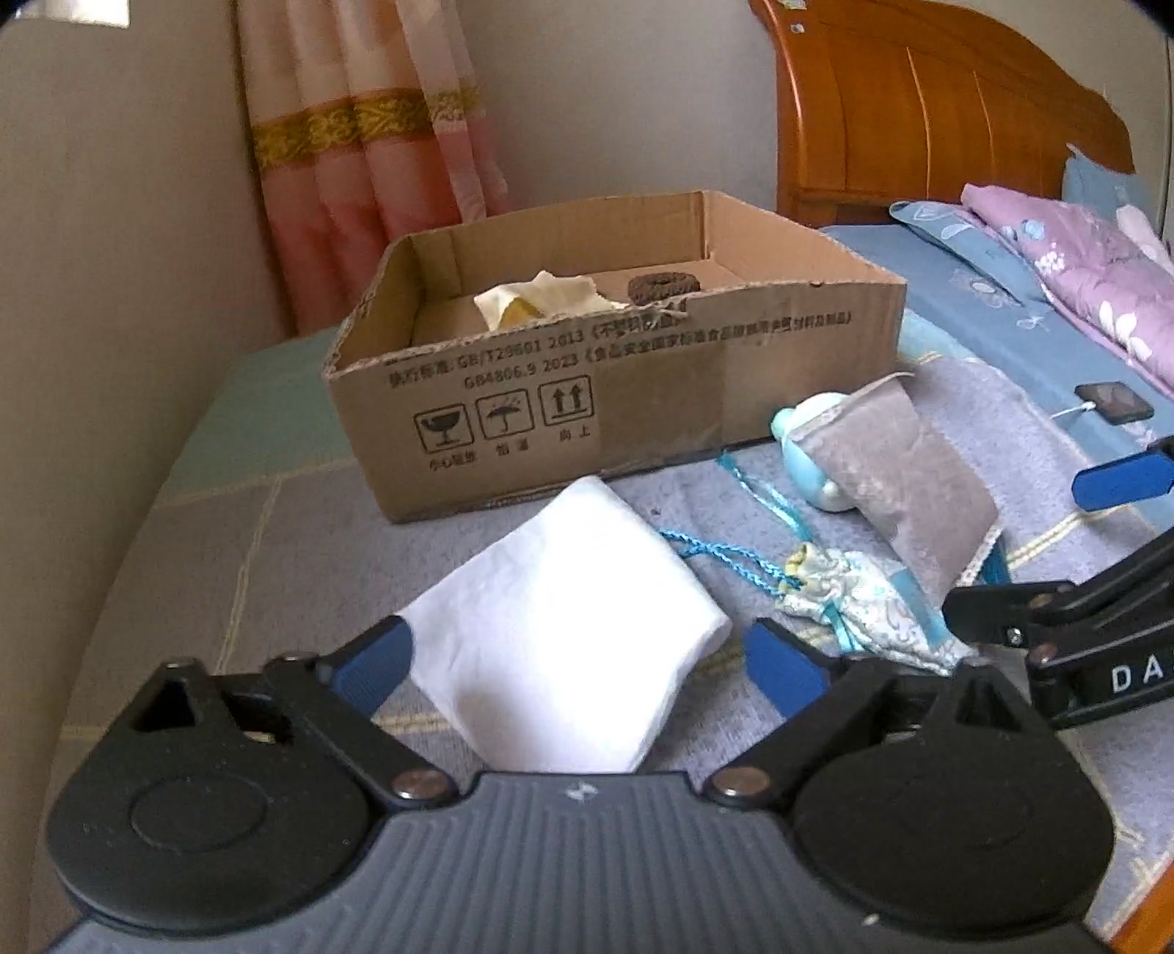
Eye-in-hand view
Edge to edge, the white folded cloth spans 90 mm.
The pink curtain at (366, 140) lies at roughly 536 mm from the camera.
The actual distance between the white folded cloth at (568, 632) and the pink curtain is close to 659 mm.
